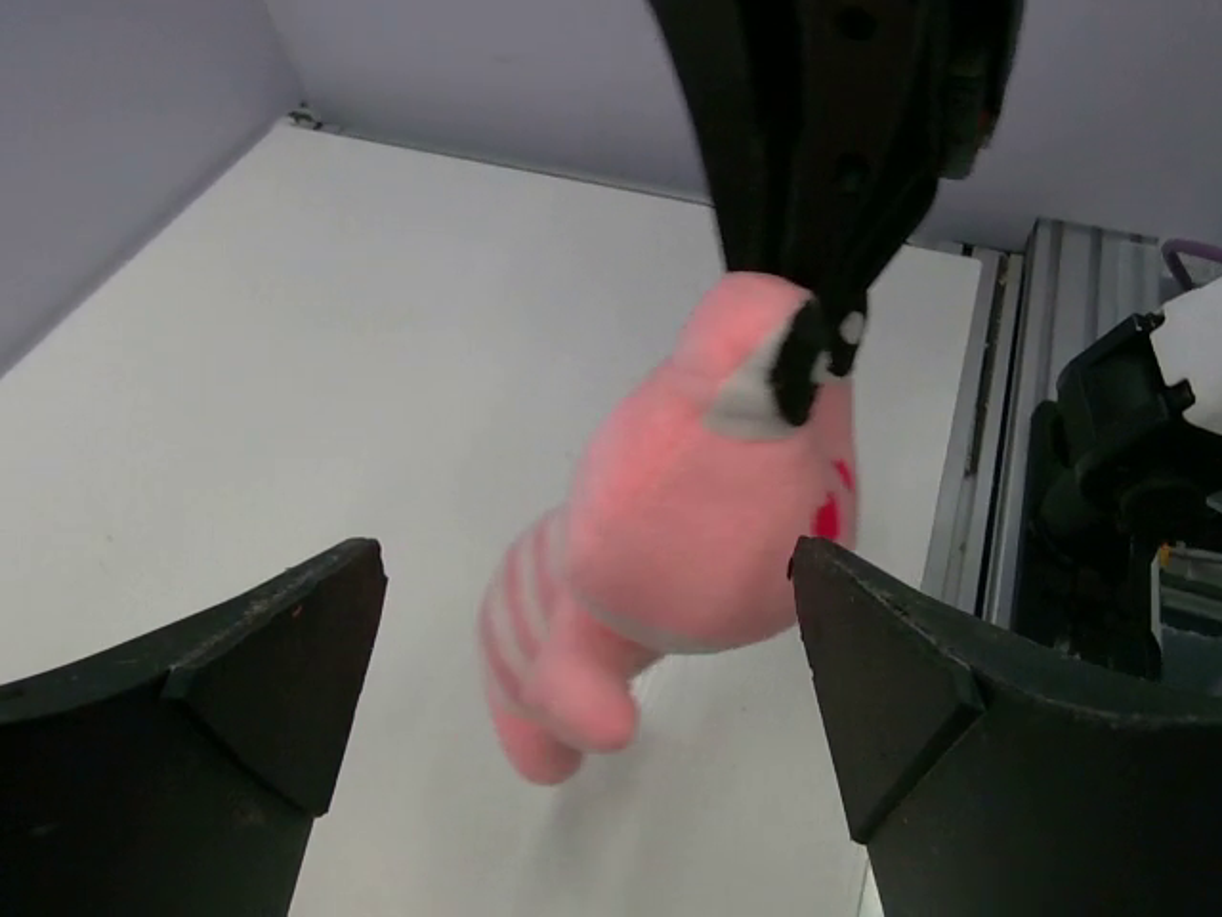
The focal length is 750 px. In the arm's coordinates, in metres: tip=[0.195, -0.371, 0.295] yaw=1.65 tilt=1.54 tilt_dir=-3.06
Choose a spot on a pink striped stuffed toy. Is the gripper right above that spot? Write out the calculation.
Pink striped stuffed toy: pixel (718, 463)
Going straight down, the gripper lands at: (614, 683)
Gap right in the picture ~ 0.029 m
Gap up in the picture ~ 0.029 m
Picture right, in the arm's axes = (cos(yaw), sin(yaw)) = (cos(1.65), sin(1.65)) = (-0.079, 0.997)
Picture up, in the arm's axes = (-sin(yaw), cos(yaw)) = (-0.997, -0.079)
Move = gap right * picture right + gap up * picture up = 0.029 * (-0.079, 0.997) + 0.029 * (-0.997, -0.079) = (-0.031, 0.027) m
Goal = tip + move = (0.195, -0.371) + (-0.031, 0.027) = (0.164, -0.344) m
Length of the move = sqrt((-0.031)**2 + 0.027**2) = 0.041 m
Lined up (within 0.02 m)? 0.041 >= 0.02, so no
